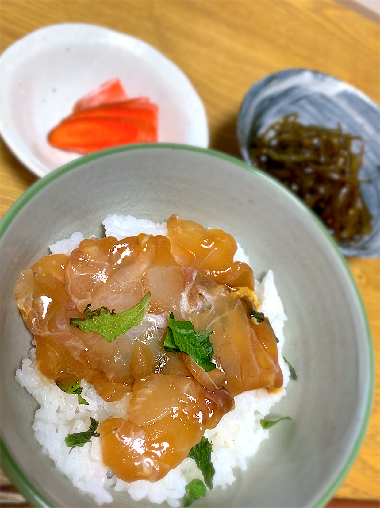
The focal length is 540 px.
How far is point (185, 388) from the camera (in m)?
0.185
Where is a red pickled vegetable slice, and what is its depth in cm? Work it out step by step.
Position in the image: (100, 133)
Opposite edges: (47, 137), (156, 129)
Span in pixels = √((156 − 47)² + (137 − 129)²) = 109 px
Actual span ≈ 6.1 cm
Depth = focal length × actual span / span in pixels = 540 × 6.1 / 109 = 30.2 cm
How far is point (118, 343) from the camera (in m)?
0.187
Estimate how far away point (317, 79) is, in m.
0.334
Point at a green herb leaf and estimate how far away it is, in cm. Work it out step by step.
Position in the image: (112, 319)
Opposite edges: (71, 325), (145, 311)
Span in pixels = √((145 − 71)² + (325 − 311)²) = 75 px
Actual span ≈ 2.5 cm
Depth = focal length × actual span / span in pixels = 540 × 2.5 / 75 = 18.0 cm
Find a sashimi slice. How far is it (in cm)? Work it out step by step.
Position in the image: (160, 426)
Opposite edges: (106, 465), (224, 390)
Span in pixels = √((224 − 106)² + (465 − 390)²) = 140 px
Actual span ≈ 4.6 cm
Depth = focal length × actual span / span in pixels = 540 × 4.6 / 140 = 17.7 cm
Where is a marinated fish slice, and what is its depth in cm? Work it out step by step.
Position in the image: (72, 341)
Opposite edges: (17, 280), (133, 377)
Span in pixels = √((133 − 17)² + (377 − 280)²) = 151 px
Actual span ≈ 5.2 cm
Depth = focal length × actual span / span in pixels = 540 × 5.2 / 151 = 18.6 cm
